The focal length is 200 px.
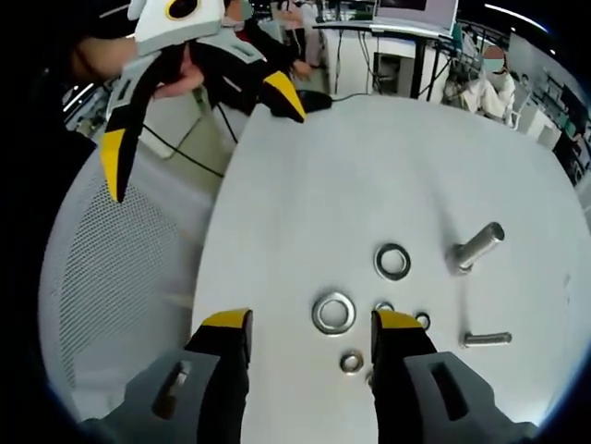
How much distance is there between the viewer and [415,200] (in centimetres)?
18.9

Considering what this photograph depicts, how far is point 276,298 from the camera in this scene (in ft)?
0.52

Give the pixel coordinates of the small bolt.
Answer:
(487, 339)

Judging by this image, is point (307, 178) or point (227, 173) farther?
point (227, 173)

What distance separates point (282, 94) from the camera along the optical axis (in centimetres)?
13.4

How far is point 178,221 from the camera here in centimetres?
19.8

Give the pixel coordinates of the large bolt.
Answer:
(476, 246)

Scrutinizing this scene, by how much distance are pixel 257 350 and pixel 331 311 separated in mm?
72

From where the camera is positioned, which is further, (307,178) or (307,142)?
(307,142)

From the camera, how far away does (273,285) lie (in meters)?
0.17

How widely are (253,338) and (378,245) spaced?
13.8 centimetres

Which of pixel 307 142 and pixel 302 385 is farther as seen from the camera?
pixel 307 142

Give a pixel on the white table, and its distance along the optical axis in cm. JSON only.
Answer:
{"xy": [305, 185], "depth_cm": 21.7}

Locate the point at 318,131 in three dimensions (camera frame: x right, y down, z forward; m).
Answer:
(0.023, -0.140, 0.268)

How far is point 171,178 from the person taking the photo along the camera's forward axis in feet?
0.60

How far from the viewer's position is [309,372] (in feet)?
0.41

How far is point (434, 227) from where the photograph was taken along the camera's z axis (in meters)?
0.17

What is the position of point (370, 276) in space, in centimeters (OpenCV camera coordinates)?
(5.8, 4.3, 15.8)

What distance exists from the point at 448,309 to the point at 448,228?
0.09 metres

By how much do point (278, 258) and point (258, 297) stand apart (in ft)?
0.13
